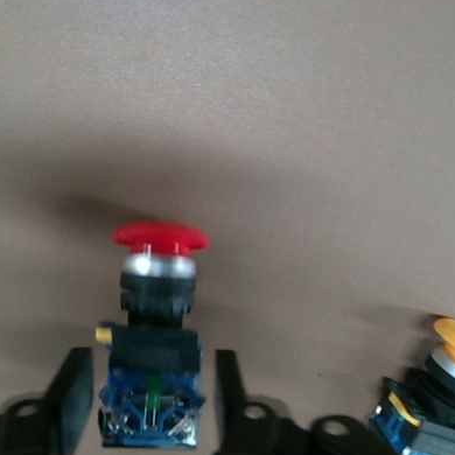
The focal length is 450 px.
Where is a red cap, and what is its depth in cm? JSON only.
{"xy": [160, 238], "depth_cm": 16.4}
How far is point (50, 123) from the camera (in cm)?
18.3
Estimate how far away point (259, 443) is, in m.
0.103
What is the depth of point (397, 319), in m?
0.212
